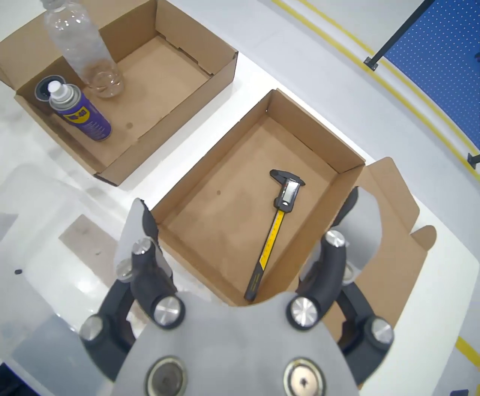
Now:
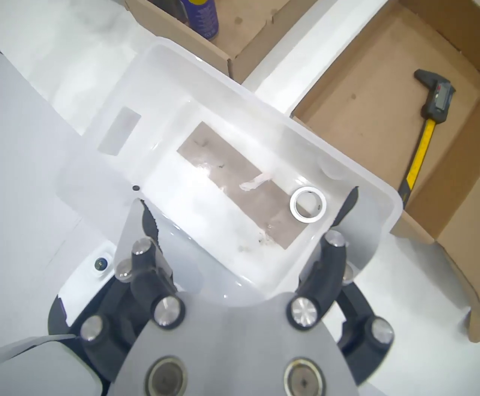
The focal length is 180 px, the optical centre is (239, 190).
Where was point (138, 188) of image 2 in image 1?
[21, 271]
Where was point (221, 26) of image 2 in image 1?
[114, 129]
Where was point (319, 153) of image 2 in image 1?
hidden
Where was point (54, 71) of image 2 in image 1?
out of view
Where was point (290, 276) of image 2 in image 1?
hidden
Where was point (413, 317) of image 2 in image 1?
hidden
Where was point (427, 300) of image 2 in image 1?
hidden
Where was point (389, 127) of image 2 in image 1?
[246, 218]
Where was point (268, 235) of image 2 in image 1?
[138, 318]
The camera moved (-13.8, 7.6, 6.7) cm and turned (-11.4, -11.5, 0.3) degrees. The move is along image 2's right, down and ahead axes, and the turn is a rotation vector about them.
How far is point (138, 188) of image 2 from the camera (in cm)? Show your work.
Same point in image 1: (21, 271)
Lens distortion: too large to triangulate
Estimated depth ≈ 26.6 cm
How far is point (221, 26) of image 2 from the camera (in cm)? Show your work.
Same point in image 1: (114, 129)
Lens distortion: too large to triangulate
Estimated depth ≈ 26.4 cm
